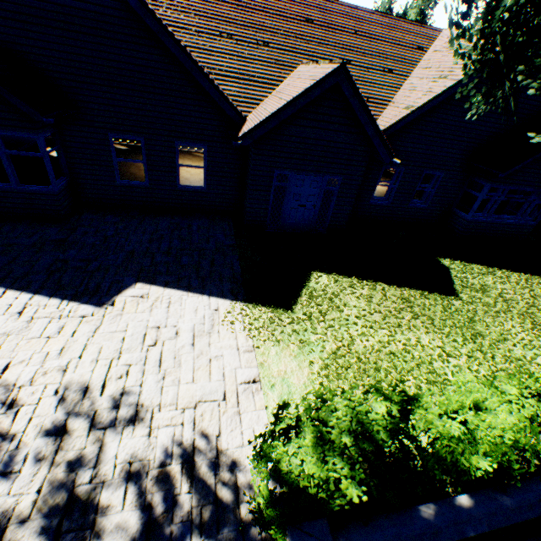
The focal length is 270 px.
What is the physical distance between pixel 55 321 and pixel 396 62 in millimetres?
15180

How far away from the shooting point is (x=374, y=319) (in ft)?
23.5

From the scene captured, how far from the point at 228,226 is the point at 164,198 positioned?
2601mm

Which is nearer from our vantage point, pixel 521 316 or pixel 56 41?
pixel 56 41

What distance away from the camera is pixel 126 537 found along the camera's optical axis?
3.26m

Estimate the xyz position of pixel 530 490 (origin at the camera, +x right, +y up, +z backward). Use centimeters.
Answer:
(344, -291, -358)

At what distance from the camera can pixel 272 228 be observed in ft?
34.4

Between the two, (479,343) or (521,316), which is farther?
(521,316)

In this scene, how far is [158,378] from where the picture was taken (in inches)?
195

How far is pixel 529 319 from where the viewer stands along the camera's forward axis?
799 centimetres

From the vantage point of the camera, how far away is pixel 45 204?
8.40 m

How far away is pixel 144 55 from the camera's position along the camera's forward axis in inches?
302

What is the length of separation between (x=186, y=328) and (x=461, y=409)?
5058mm

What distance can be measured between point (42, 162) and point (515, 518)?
1831 centimetres

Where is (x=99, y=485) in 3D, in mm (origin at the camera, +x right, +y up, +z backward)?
(-2283, -2869, -3607)

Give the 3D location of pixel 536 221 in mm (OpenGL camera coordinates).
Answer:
(12823, 2385, -13047)

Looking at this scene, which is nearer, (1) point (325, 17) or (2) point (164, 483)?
(2) point (164, 483)

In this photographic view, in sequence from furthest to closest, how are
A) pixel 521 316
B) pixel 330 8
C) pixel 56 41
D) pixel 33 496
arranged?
pixel 330 8 > pixel 521 316 > pixel 56 41 > pixel 33 496

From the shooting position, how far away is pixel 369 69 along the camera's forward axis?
36.1ft

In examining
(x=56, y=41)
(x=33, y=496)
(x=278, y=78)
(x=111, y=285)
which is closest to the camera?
(x=33, y=496)

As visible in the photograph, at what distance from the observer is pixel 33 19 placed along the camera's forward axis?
22.5 feet

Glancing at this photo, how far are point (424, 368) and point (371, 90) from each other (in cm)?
1046

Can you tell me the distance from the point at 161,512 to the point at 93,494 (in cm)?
92
